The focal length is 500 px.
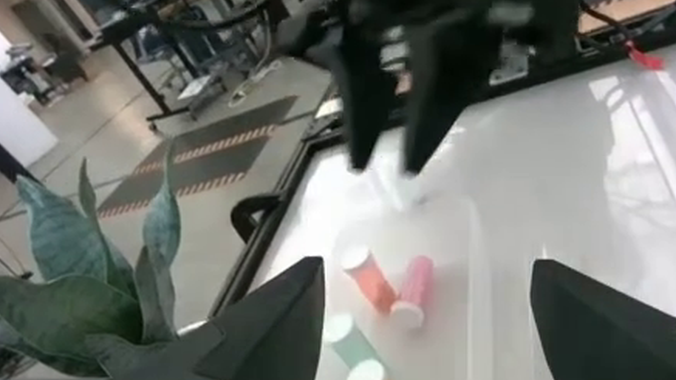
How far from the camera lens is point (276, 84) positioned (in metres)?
3.94

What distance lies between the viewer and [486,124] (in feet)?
1.93

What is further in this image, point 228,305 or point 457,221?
point 228,305

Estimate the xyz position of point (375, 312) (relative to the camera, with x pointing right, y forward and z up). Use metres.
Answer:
(0.034, 0.440, -0.108)

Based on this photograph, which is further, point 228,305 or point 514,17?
point 228,305

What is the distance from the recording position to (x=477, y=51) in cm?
25.2

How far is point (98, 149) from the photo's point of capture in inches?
187.70

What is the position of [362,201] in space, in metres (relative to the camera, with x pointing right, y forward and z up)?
(0.030, 0.589, -0.014)

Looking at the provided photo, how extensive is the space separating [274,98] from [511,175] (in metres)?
3.36

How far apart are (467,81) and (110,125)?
539.5 centimetres

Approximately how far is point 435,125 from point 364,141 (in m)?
0.05

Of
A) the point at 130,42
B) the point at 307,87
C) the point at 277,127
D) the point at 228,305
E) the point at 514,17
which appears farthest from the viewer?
the point at 130,42

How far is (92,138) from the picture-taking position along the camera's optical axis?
505.3 cm

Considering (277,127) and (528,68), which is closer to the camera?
(528,68)

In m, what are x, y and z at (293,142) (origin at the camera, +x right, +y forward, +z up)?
(-0.254, 2.978, 0.276)

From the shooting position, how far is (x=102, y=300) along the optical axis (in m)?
0.31

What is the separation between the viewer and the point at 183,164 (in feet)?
11.58

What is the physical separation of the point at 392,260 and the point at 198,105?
13.645ft

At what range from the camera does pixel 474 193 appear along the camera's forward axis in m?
0.50

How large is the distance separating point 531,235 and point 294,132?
2730mm

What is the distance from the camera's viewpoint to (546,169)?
1.553ft

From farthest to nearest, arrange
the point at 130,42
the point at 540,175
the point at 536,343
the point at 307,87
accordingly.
1. the point at 130,42
2. the point at 307,87
3. the point at 540,175
4. the point at 536,343

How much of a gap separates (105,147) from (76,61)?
984mm
